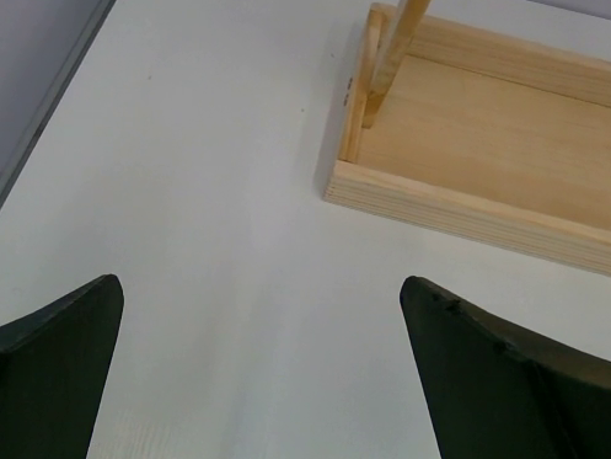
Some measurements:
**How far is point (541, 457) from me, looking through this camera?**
0.080 m.

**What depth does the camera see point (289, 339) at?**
Maybe 0.410 m.

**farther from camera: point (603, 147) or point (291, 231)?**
I think point (603, 147).

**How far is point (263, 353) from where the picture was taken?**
0.402 m.

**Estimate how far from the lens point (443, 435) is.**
Somewhere near 0.123 m.

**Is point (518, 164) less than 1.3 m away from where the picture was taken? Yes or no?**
Yes

